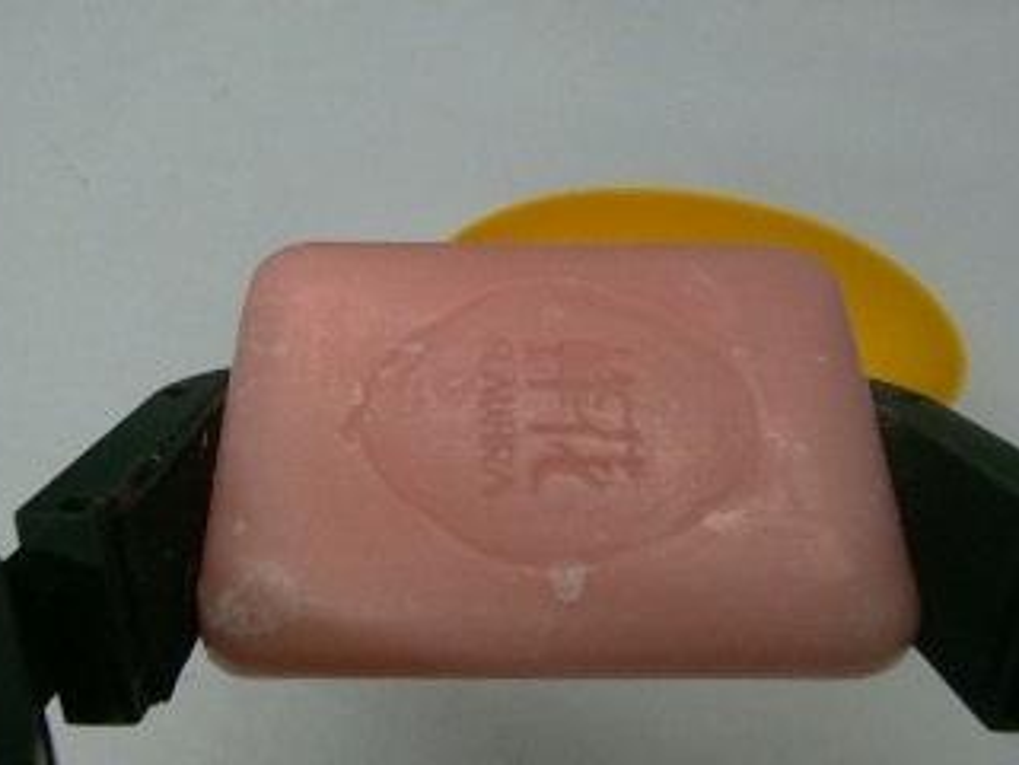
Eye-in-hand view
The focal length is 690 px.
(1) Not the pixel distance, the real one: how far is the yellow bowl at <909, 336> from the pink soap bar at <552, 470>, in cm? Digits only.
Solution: 13.3
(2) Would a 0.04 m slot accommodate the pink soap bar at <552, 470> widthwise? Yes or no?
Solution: No
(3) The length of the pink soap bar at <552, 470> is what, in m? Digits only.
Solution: 0.075
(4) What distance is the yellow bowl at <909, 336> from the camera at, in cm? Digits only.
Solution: 16.4
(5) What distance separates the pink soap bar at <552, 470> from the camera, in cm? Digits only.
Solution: 7.5
